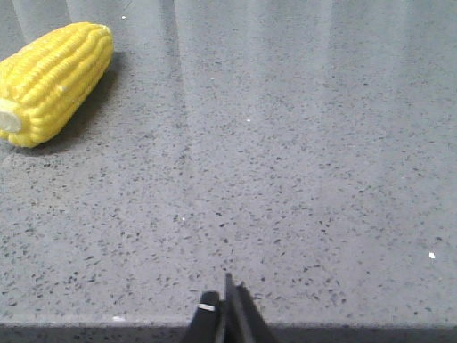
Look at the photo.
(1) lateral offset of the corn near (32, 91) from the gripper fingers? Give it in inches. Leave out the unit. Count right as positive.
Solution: -4.3
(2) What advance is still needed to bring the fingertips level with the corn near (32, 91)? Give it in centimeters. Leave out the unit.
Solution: 15.8
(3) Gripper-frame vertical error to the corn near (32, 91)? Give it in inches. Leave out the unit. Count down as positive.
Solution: -1.7
